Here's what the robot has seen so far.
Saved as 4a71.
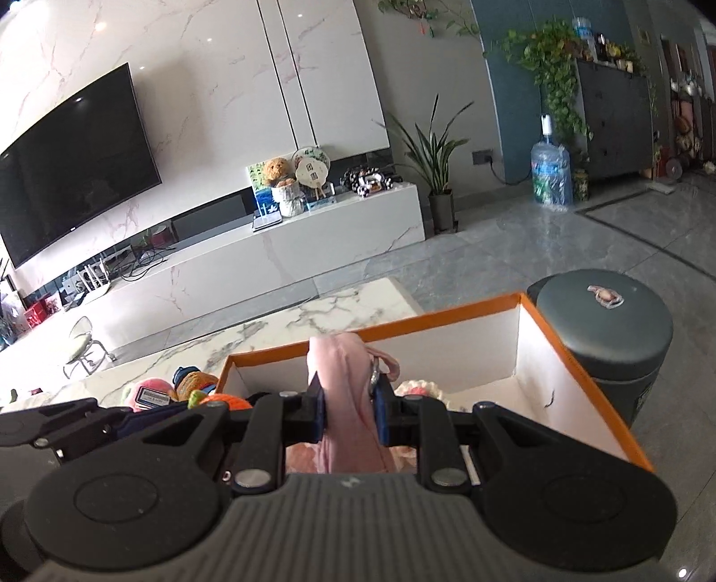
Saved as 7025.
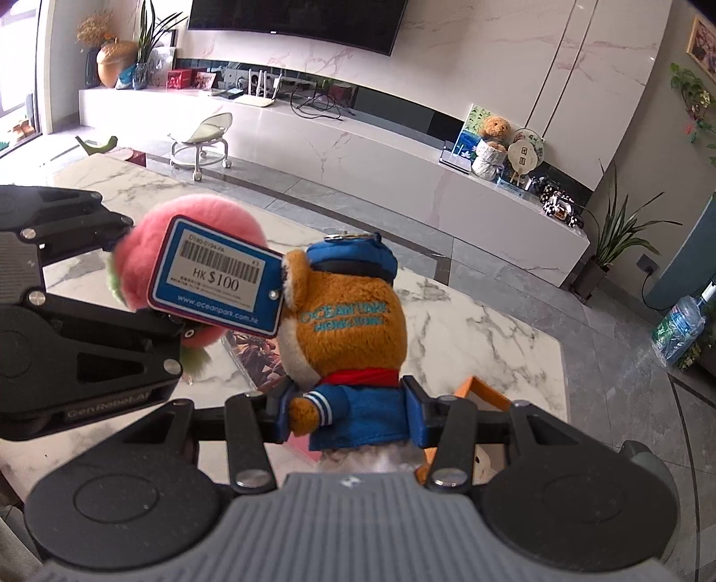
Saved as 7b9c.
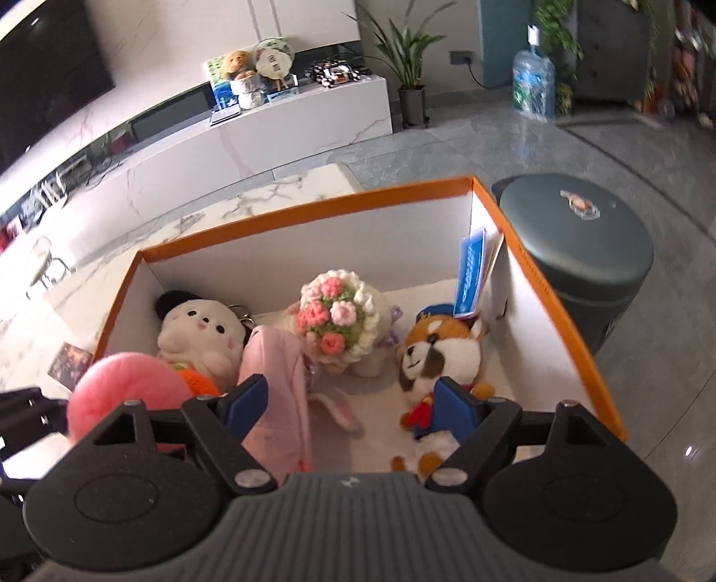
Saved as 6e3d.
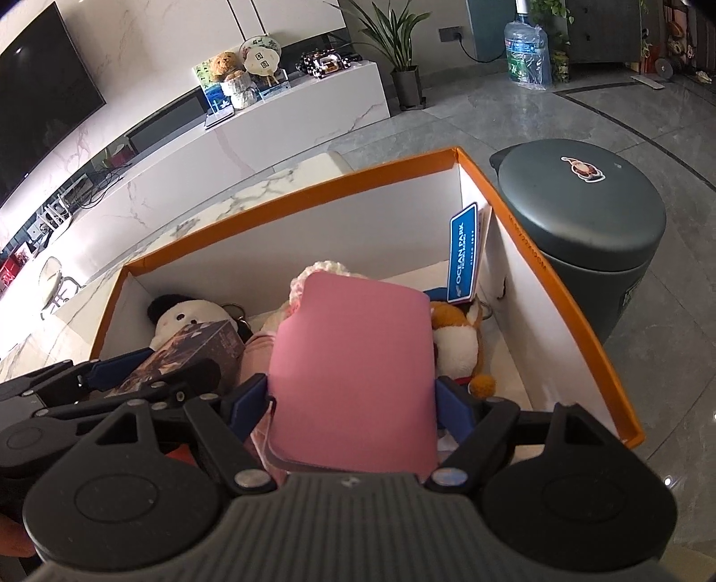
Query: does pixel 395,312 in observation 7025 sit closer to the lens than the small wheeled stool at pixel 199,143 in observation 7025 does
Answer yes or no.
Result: Yes.
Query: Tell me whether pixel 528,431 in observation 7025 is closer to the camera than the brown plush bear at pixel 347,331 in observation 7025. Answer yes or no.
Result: Yes.
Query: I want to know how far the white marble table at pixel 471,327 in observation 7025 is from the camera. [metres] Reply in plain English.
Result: I'd estimate 0.49 meters.
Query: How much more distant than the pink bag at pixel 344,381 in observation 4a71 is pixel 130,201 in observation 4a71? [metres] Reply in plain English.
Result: by 1.33 meters
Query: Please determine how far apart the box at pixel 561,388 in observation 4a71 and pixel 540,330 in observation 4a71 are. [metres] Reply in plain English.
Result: Straight line: 0.06 meters.
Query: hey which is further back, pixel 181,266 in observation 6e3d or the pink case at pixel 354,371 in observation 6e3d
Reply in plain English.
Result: Looks like pixel 181,266 in observation 6e3d.
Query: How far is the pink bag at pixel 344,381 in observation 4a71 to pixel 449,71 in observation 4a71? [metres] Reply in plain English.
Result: I'd say 2.07 meters.
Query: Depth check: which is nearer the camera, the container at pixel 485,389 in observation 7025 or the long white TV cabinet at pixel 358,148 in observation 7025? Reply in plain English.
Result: Going with the container.
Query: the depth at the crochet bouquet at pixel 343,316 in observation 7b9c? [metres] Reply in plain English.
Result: Close to 0.21 meters.
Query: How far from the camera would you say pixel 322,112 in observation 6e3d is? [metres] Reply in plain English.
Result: Around 1.33 meters.
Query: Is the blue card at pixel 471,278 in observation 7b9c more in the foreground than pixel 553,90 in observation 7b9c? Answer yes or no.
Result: Yes.
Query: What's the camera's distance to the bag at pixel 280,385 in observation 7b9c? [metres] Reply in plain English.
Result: The depth is 0.17 meters.
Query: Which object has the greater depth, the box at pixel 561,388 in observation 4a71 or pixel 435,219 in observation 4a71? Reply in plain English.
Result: Farther: pixel 435,219 in observation 4a71
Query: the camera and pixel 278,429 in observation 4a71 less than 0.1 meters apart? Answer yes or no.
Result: Yes.
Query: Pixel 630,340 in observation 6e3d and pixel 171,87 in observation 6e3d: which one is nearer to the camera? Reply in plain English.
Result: Pixel 630,340 in observation 6e3d is closer.
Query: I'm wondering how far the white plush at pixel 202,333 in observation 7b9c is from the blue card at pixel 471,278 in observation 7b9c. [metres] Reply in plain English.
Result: It comes to 0.20 meters.
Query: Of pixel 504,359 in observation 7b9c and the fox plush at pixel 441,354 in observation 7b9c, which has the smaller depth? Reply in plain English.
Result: The fox plush at pixel 441,354 in observation 7b9c is the nearer one.
